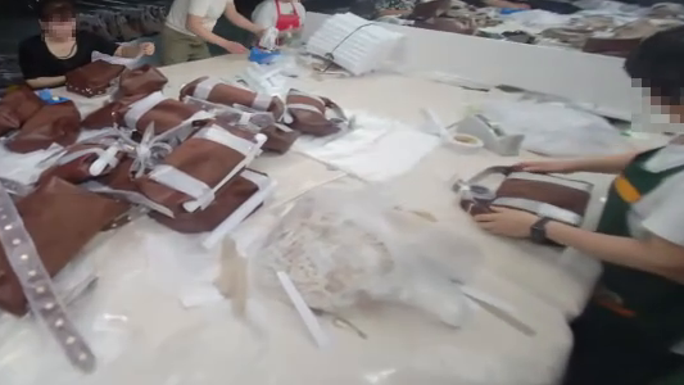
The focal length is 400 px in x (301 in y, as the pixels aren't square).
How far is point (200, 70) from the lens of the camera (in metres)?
2.055

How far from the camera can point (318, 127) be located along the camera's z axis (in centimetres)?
144.6

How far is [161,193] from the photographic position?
2.722 ft

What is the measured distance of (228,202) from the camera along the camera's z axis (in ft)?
3.211

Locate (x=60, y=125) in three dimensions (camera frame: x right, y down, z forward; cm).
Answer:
(-87.4, -25.5, 109.0)

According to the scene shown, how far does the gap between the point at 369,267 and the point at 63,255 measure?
59.6cm

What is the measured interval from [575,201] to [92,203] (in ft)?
3.906

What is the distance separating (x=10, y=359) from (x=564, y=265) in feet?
3.746

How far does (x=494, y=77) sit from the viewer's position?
213.6cm

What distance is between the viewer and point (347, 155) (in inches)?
56.42

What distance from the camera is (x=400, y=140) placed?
160.6 centimetres

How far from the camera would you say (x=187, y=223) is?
93.9cm

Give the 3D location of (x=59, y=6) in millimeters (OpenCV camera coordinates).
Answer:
(-1214, -1100, 1383)

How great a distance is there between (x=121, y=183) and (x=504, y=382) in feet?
2.685

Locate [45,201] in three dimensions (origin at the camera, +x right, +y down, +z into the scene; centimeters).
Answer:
(-57.8, 5.0, 71.1)

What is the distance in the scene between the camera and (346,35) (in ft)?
6.454
